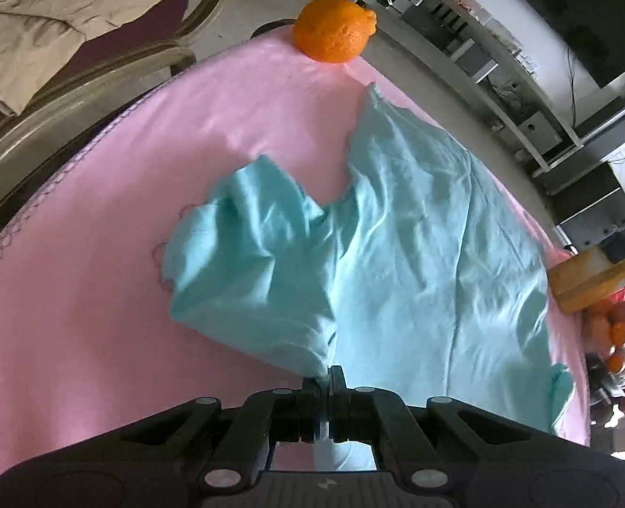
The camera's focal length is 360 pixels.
How far away does point (543, 178) sit from the point where this was shot? Roughly is fine.
=> 2.04 m
Where along the depth axis is point (89, 210), counting from the camera? Roughly is fine.
=> 0.18 m
Give me the depth of point (80, 343). Roughly is fine.
=> 0.15 m
please estimate depth for point (49, 135)
Roughly is fine.
=> 0.19 m
